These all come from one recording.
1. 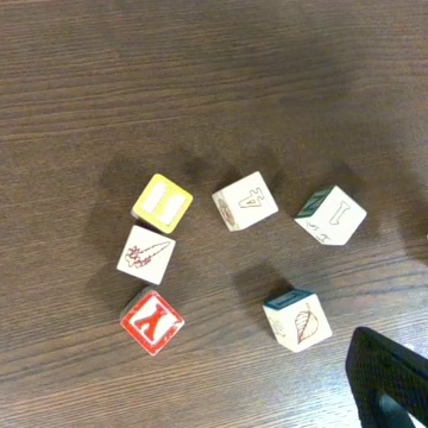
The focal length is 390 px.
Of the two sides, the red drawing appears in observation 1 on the left.
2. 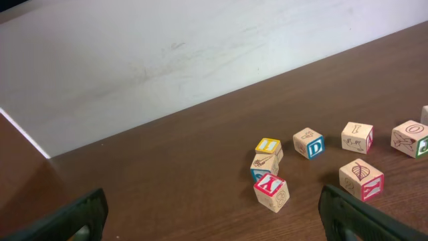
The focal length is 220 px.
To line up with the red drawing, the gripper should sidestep right.
